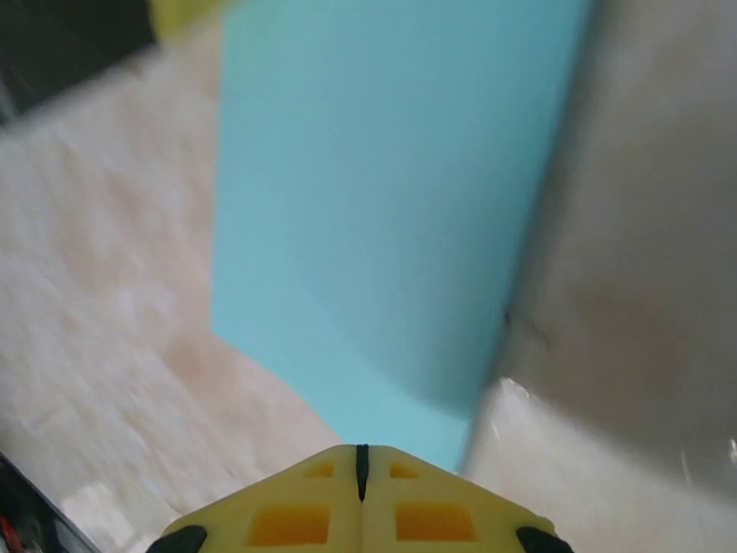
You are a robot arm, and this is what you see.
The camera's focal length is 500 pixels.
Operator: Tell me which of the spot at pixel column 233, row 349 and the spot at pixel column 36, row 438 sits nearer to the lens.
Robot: The spot at pixel column 233, row 349.
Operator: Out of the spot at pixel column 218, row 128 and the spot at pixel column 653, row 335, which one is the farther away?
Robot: The spot at pixel column 218, row 128.
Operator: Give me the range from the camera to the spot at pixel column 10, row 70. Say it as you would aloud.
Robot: Nine centimetres.
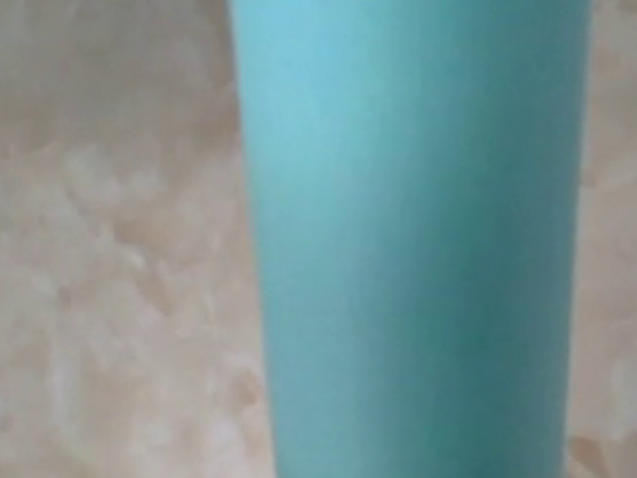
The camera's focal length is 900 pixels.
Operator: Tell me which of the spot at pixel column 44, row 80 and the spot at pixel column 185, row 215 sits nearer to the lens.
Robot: The spot at pixel column 185, row 215.
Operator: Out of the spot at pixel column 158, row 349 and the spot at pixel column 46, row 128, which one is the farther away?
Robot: The spot at pixel column 46, row 128.
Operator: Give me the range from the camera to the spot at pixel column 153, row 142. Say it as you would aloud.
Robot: Thirty-six centimetres.
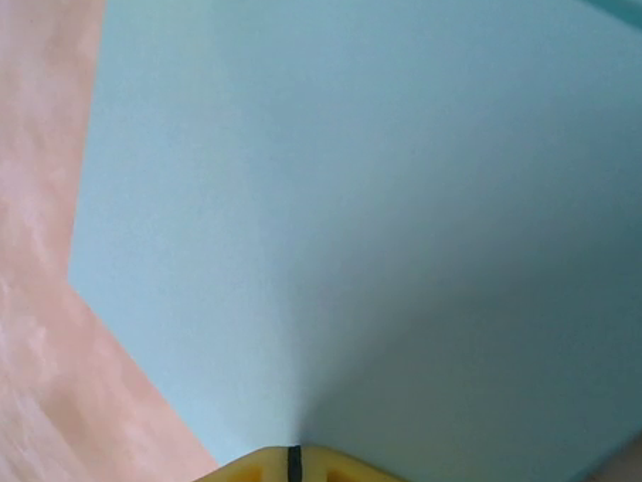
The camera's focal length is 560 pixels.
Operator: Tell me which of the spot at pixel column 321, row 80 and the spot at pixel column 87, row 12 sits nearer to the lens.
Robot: The spot at pixel column 321, row 80.
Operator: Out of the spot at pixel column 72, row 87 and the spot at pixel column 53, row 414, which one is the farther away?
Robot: The spot at pixel column 53, row 414.
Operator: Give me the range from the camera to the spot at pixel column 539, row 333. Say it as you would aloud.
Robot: Six centimetres.
